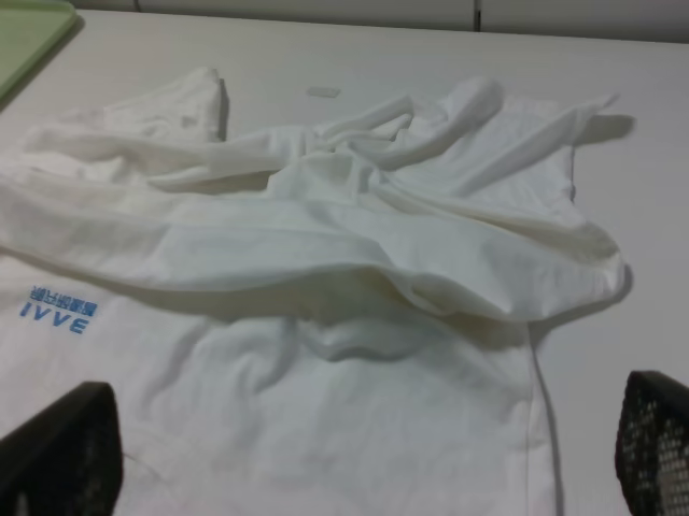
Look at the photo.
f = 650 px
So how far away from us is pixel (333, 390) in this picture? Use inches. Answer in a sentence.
Looking through the camera, pixel (333, 390) is about 15.9 inches away.
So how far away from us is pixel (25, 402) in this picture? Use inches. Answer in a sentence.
Looking through the camera, pixel (25, 402) is about 17.1 inches away.
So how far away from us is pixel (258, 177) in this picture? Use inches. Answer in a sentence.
Looking through the camera, pixel (258, 177) is about 21.7 inches away.
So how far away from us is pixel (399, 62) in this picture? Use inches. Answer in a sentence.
Looking through the camera, pixel (399, 62) is about 25.0 inches away.
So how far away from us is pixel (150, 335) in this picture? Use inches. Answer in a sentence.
Looking through the camera, pixel (150, 335) is about 17.8 inches away.
